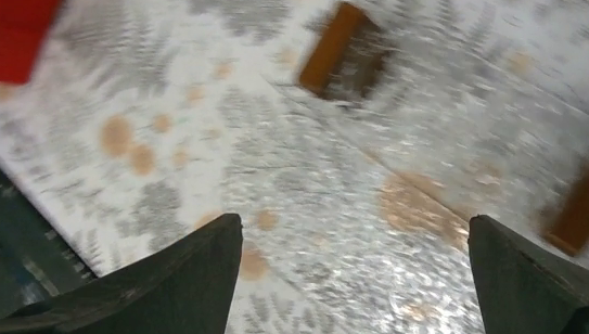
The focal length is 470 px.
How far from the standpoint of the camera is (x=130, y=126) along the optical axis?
465 millimetres

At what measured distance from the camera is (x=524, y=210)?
0.30 m

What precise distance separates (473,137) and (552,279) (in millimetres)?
248

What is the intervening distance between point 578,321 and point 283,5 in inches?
14.42

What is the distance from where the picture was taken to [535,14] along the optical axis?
0.990ft

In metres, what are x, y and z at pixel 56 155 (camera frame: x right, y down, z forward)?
(-0.238, -0.012, 0.509)

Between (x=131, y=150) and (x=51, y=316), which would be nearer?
(x=51, y=316)

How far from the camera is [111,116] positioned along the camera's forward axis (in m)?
0.48

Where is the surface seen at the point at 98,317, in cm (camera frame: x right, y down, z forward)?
(-2.9, 2.3, 7.5)

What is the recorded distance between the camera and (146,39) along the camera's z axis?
463 mm

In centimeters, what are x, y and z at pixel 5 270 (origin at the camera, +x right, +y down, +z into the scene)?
(-29.8, 10.8, 53.0)

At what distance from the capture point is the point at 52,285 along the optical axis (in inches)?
19.63

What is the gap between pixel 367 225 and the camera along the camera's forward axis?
34.9cm

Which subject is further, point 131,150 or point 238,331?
point 131,150

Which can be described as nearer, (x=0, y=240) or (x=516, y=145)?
(x=516, y=145)

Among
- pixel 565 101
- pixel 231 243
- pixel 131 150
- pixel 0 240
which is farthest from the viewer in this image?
pixel 0 240

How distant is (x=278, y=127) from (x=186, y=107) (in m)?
0.10

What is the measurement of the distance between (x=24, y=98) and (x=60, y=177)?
0.10m

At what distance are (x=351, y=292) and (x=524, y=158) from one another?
15.9cm

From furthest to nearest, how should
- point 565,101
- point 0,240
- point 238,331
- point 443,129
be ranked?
point 0,240 → point 238,331 → point 443,129 → point 565,101

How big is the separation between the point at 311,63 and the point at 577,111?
0.18m

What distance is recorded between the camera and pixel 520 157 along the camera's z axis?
301 millimetres

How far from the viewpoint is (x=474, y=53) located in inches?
12.59
